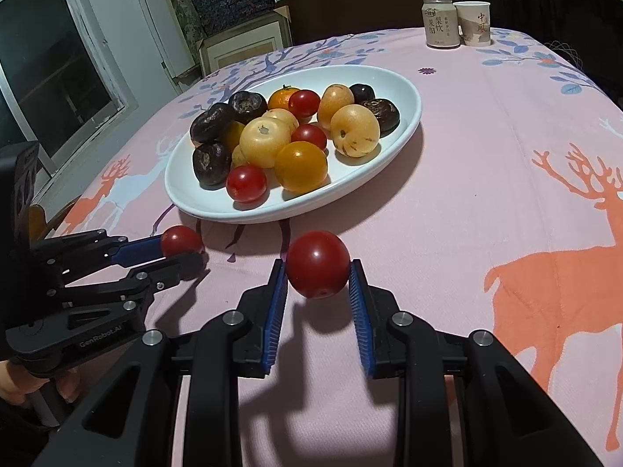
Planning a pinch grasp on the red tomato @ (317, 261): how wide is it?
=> Approx. 2.8 centimeters
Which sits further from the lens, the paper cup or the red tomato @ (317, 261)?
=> The paper cup
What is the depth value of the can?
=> Approx. 35.0 centimeters
